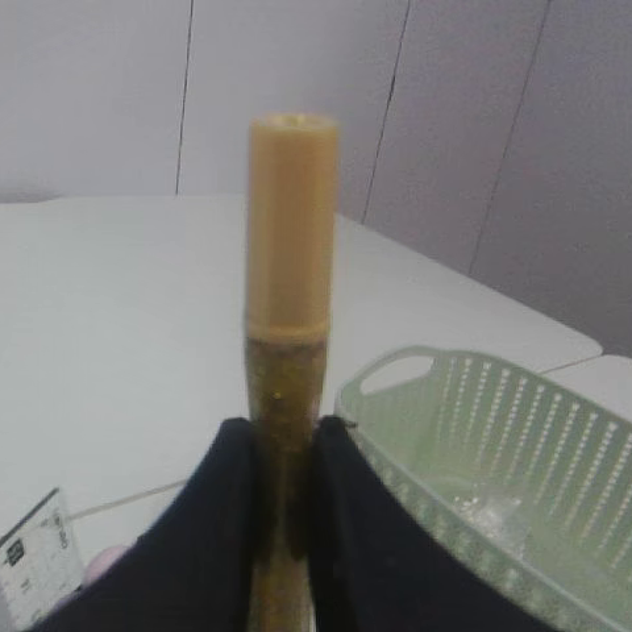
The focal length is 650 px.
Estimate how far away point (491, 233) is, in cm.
141.8
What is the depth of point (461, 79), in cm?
121.9
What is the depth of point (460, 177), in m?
1.328
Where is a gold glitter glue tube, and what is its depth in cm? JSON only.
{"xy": [291, 145], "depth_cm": 8.4}
